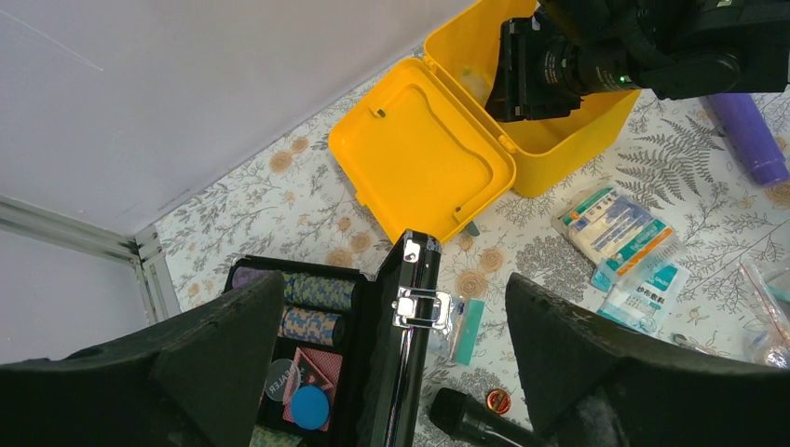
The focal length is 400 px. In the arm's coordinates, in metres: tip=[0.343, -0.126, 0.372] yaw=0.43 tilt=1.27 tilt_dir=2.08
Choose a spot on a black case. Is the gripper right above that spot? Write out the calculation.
Black case: pixel (399, 306)
Going straight down, the gripper lands at: (441, 327)
Gap right in the image: about -0.028 m
Gap up in the image: about 0.015 m
Image right, in the arm's axes = (cos(yaw), sin(yaw)) = (cos(0.43), sin(0.43)) = (0.909, 0.417)
Image up, in the arm's axes = (-sin(yaw), cos(yaw)) = (-0.417, 0.909)
Move = gap right * image right + gap up * image up = -0.028 * (0.909, 0.417) + 0.015 * (-0.417, 0.909) = (-0.032, 0.002) m
Target = tip + move = (0.343, -0.126) + (-0.032, 0.002) = (0.311, -0.124) m
Length of the move = sqrt((-0.032)^2 + 0.002^2) = 0.032 m
Lined up (within 0.02 m)? 0.032 >= 0.02, so no
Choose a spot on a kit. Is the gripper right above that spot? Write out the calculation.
Kit: pixel (341, 390)
Going straight down, the gripper lands at: (441, 327)
Gap right in the image: about -0.143 m
Gap up in the image: about -0.039 m
Image right, in the arm's axes = (cos(yaw), sin(yaw)) = (cos(0.43), sin(0.43)) = (0.909, 0.417)
Image up, in the arm's axes = (-sin(yaw), cos(yaw)) = (-0.417, 0.909)
Move = gap right * image right + gap up * image up = -0.143 * (0.909, 0.417) + (-0.039) * (-0.417, 0.909) = (-0.114, -0.095) m
Target = tip + move = (0.343, -0.126) + (-0.114, -0.095) = (0.229, -0.221) m
Length of the move = sqrt((-0.114)^2 + (-0.095)^2) = 0.148 m
Lined up (within 0.02 m)? 0.148 >= 0.02, so no
